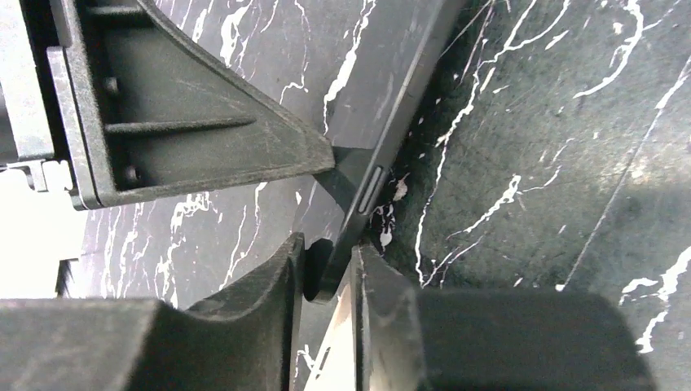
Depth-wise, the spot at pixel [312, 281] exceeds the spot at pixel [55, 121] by 1.4 inches.
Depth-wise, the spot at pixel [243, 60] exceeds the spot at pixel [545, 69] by 4.8 inches.
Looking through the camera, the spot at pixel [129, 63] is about 4.7 inches away.
